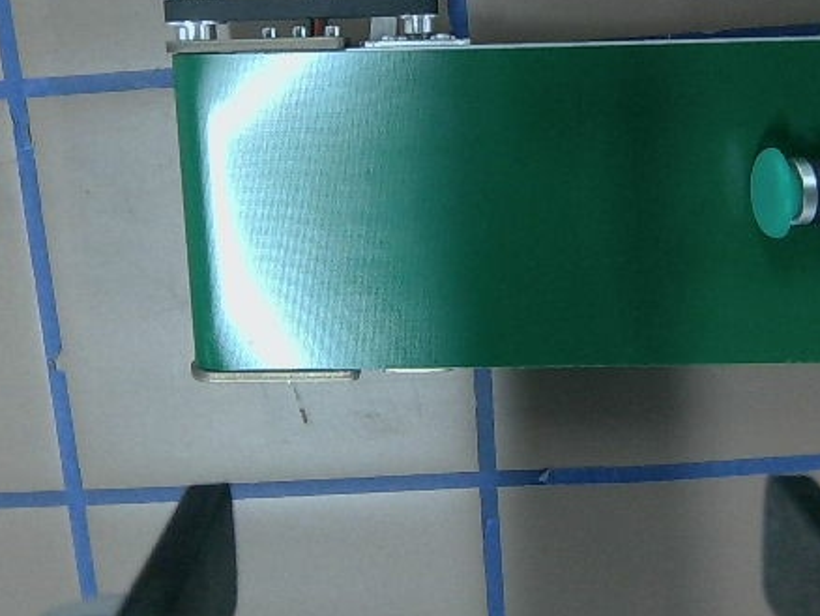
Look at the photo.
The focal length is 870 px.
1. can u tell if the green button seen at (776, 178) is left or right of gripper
Right
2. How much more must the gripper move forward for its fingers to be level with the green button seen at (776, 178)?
Approximately 8 in
